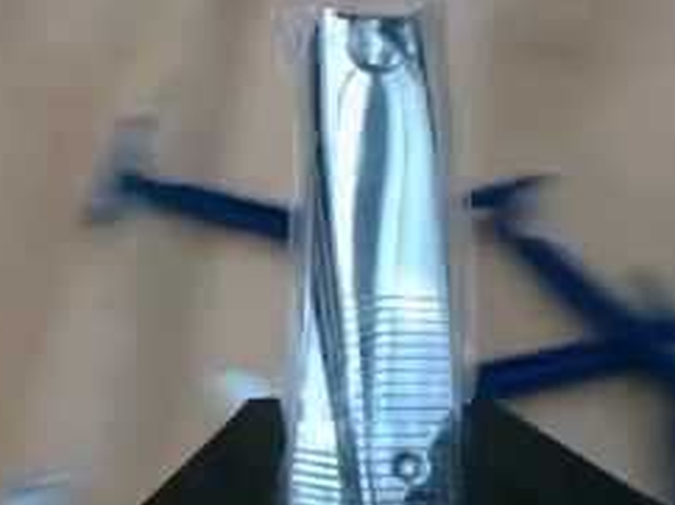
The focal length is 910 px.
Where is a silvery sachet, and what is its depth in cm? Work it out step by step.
Position in the image: (372, 305)
Edges: (298, 317), (454, 320)
Size in the image = √((454 - 298)² + (320 - 317)²) = 156 px
Actual size ≈ 1.7 cm
Depth = focal length × actual size / size in the image = 910 × 1.7 / 156 = 9.9 cm
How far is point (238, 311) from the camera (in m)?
0.271
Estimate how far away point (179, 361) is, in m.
0.258
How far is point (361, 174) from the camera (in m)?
0.103
